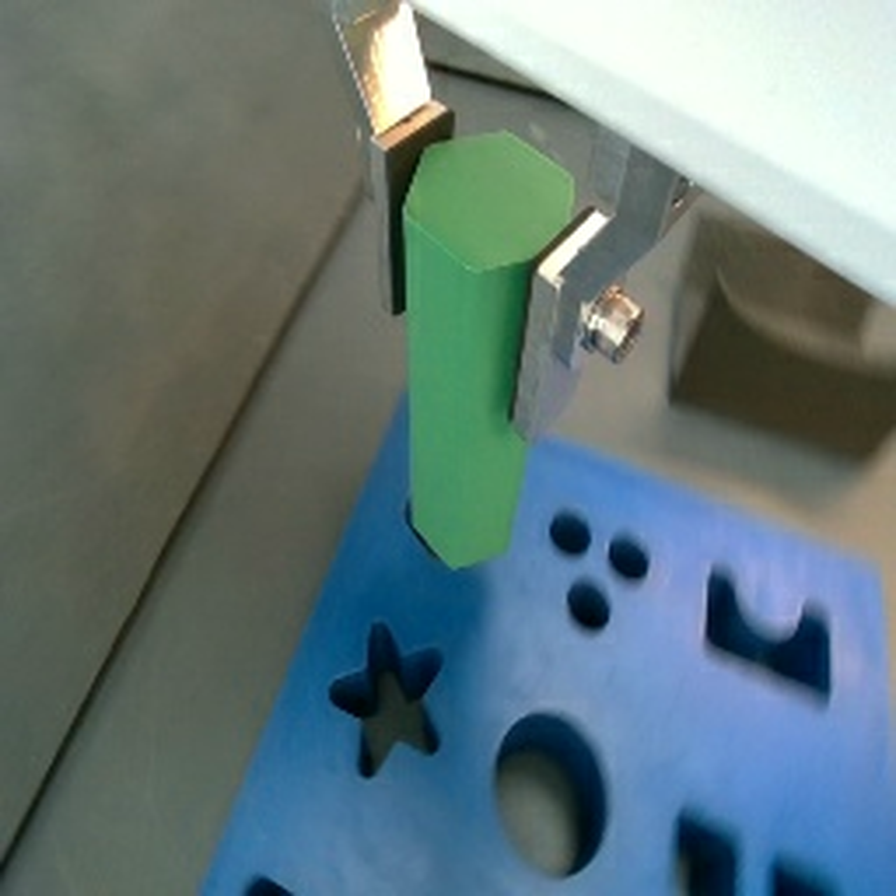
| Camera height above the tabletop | 0.27 m |
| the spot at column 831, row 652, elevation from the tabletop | 0.05 m |
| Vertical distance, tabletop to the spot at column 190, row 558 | 0.00 m |
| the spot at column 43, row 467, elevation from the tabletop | 0.06 m |
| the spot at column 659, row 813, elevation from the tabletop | 0.05 m |
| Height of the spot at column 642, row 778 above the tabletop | 0.05 m |
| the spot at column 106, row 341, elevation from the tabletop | 0.07 m |
